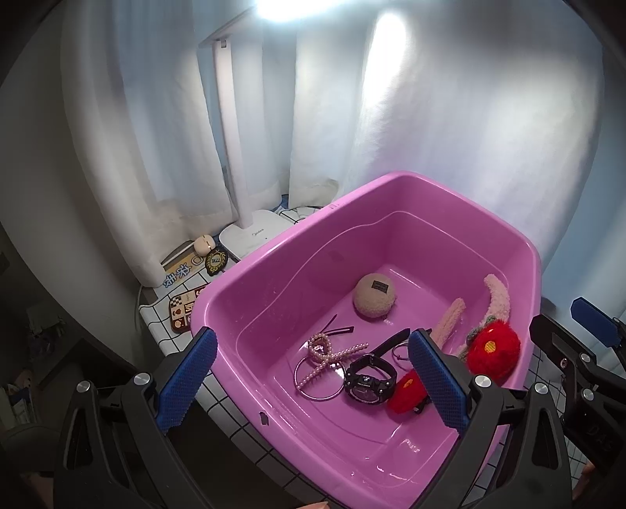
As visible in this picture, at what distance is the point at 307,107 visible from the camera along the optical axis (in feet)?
1.175

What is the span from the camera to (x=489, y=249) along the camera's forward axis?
27.7 cm

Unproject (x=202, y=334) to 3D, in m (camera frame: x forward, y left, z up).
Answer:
(0.097, 0.050, -0.033)

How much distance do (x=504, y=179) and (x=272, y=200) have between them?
0.467 meters

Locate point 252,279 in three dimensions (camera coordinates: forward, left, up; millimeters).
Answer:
(209, 53, -16)

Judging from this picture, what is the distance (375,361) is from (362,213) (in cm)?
19.8

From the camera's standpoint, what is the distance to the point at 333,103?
0.362 metres

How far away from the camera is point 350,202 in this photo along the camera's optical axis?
0.870 ft

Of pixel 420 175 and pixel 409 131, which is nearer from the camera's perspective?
pixel 409 131

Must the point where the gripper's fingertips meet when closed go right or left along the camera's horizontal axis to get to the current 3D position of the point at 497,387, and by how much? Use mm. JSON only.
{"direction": "right", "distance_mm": 65}

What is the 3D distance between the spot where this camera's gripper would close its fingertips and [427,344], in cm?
6.3

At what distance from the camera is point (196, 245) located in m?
0.461

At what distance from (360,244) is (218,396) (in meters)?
0.293

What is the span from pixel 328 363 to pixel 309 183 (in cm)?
36.0

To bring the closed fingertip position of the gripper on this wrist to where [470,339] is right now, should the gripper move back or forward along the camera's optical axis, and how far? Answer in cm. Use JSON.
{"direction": "forward", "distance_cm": 5.3}

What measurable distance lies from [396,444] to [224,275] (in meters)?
0.299

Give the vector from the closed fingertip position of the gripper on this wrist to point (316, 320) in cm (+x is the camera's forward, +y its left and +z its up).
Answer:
(21.8, -0.5, -5.4)

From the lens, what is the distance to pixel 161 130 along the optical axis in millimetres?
300

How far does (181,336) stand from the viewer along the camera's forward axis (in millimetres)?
340

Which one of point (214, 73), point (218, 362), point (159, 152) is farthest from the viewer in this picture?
point (159, 152)

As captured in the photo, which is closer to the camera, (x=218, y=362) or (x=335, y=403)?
(x=218, y=362)

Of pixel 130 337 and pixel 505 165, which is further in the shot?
pixel 130 337

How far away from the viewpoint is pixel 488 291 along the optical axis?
0.296 metres

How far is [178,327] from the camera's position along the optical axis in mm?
346

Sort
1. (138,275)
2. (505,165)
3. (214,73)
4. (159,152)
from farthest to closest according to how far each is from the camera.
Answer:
1. (138,275)
2. (159,152)
3. (214,73)
4. (505,165)

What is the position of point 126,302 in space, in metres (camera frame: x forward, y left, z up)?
(0.422, 0.428, -0.095)

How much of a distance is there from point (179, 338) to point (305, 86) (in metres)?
0.467
